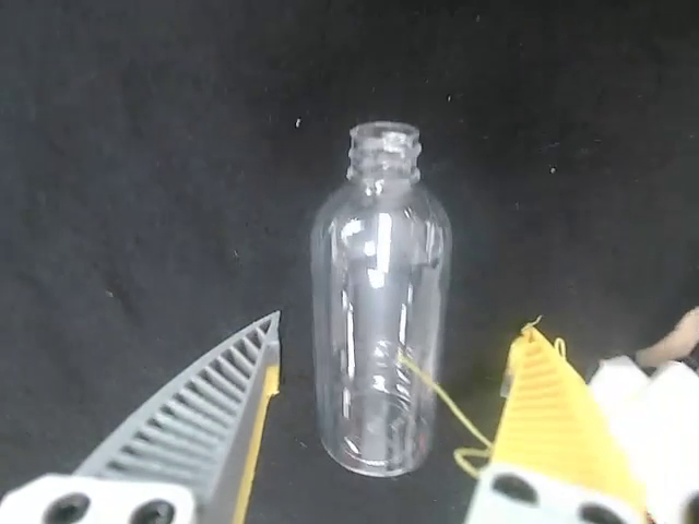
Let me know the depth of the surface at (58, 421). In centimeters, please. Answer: 19.2
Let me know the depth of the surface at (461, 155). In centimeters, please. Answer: 16.0
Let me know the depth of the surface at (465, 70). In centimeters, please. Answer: 14.9
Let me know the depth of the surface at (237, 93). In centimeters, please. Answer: 14.6
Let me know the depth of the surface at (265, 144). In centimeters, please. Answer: 15.3
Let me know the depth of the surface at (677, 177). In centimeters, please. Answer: 17.0
